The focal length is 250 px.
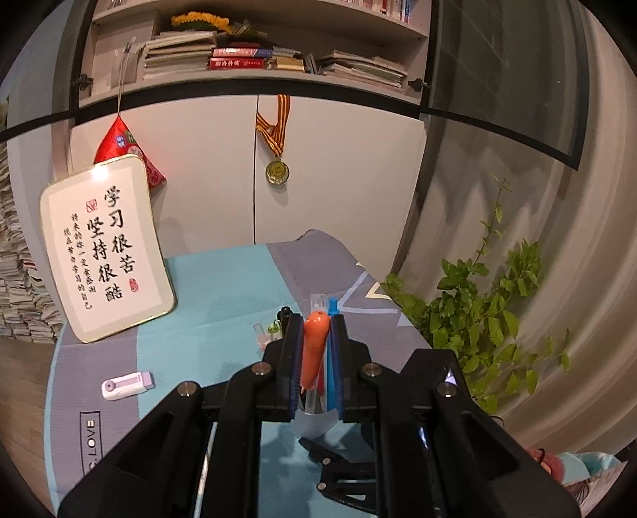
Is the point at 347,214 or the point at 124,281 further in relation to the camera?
the point at 347,214

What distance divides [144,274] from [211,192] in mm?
334

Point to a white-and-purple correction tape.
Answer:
[127, 385]

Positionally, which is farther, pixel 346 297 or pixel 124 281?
pixel 346 297

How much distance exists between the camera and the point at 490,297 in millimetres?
562

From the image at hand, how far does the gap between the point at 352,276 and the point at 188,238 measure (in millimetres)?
453

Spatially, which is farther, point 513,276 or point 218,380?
point 513,276

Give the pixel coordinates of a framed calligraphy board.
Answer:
(106,249)

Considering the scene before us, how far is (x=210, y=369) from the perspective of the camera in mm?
253

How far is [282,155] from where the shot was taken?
0.567 meters

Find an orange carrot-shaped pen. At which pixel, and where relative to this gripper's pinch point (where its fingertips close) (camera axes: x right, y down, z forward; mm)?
(315, 347), offset (-2, 10, -10)

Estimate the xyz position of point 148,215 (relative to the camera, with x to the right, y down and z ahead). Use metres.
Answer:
(-0.239, -0.062, 0.276)

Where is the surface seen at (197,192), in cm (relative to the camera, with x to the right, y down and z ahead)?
(-30.5, -16.9, 53.9)

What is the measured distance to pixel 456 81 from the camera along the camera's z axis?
545 millimetres

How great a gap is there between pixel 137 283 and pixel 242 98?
447mm

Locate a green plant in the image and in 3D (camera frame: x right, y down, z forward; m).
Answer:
(486, 315), at (0.442, 0.146, 0.527)

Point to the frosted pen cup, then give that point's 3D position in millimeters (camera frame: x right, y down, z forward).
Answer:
(313, 422), at (-5, 130, 164)

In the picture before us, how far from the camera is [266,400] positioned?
0.067 metres

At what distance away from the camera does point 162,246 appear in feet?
1.876

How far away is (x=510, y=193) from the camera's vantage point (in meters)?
0.509

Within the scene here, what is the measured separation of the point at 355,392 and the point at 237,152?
1.913ft

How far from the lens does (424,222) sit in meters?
0.863
